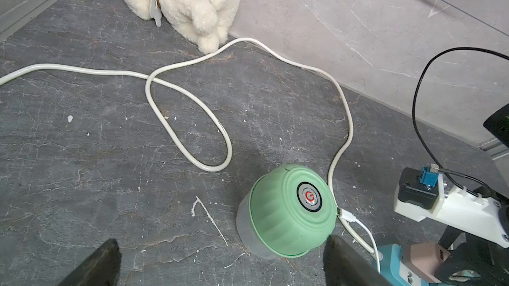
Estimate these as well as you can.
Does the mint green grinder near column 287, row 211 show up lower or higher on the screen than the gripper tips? Higher
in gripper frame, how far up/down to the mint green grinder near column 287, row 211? Down: 0.09 metres
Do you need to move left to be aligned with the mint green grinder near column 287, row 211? No
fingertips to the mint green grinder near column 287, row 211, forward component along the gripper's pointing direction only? 0.10 metres
